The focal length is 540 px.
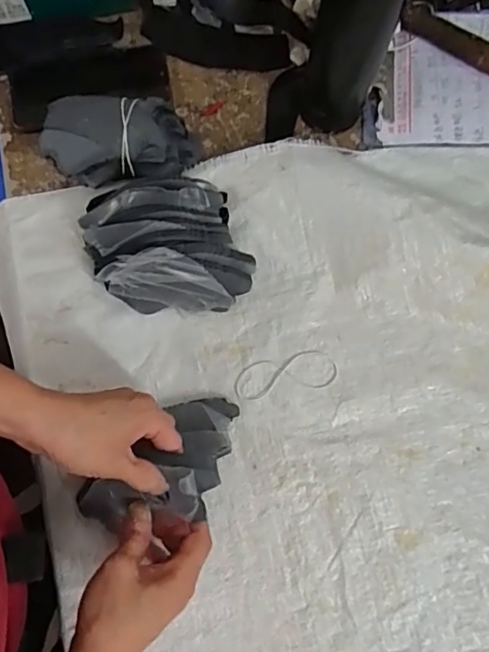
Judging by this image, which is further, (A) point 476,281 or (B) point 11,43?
(B) point 11,43

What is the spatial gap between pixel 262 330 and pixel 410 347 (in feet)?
0.444

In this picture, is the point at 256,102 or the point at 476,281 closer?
the point at 476,281

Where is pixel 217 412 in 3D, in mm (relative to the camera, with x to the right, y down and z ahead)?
(-25, 74, 472)

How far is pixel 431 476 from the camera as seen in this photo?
486mm

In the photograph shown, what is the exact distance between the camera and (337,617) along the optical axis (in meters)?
0.459

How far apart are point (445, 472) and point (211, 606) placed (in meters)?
0.228

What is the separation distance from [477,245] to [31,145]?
43.9cm

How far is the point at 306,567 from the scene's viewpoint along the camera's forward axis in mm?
467

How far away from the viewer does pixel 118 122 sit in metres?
0.484

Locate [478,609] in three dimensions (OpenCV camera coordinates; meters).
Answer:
(0.188, 0.230, 0.465)

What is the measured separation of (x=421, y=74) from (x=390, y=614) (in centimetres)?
50.7

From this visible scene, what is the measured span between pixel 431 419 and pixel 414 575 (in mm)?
130

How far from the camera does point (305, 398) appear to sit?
0.495 metres

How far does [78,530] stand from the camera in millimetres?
464

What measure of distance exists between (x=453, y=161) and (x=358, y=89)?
0.400ft

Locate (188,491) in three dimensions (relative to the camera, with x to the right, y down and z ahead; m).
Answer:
(-0.040, 0.115, 0.381)

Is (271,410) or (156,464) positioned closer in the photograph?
(156,464)

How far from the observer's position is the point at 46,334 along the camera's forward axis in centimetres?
49.6

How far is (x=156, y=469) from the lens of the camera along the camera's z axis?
38.8cm

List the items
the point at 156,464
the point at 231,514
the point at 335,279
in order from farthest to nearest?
1. the point at 335,279
2. the point at 231,514
3. the point at 156,464

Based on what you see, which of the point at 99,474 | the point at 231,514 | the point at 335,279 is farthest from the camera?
the point at 335,279

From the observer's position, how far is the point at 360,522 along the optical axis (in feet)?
1.560
